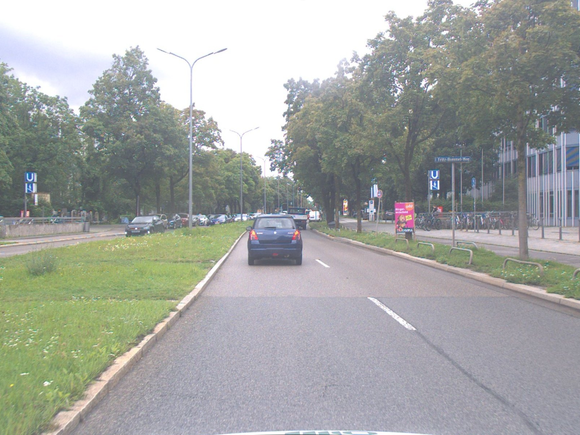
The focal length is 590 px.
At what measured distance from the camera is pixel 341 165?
33955 mm

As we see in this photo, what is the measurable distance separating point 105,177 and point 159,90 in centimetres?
1128

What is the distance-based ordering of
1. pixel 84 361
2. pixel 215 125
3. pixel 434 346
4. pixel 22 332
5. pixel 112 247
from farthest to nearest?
pixel 215 125 → pixel 112 247 → pixel 434 346 → pixel 22 332 → pixel 84 361

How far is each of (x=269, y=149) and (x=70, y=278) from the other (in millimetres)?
50729

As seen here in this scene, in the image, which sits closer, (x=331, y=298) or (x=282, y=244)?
(x=331, y=298)

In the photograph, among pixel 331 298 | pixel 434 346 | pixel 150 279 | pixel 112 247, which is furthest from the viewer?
pixel 112 247

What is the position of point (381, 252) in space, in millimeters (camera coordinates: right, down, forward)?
(3852, 1411, 24634)

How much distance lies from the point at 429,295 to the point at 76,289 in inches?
264

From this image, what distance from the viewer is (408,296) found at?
36.4 ft

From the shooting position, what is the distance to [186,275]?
12.9 metres

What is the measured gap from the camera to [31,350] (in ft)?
17.8

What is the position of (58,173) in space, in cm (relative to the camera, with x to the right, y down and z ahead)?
(-2500, -449, 6376)

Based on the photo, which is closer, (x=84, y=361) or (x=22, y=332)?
(x=84, y=361)

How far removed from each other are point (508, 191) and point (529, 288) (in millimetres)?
50374

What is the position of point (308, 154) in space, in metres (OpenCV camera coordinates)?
(1.48, -4.82, 47.34)

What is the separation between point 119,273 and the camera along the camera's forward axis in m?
13.1

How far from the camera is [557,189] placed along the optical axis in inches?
1987

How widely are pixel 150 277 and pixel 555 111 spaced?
11.2m

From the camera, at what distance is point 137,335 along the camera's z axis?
6497mm

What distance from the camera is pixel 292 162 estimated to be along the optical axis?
5568 cm

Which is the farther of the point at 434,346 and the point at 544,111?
the point at 544,111

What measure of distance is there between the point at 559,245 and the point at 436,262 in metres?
7.24

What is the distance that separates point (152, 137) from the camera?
193ft
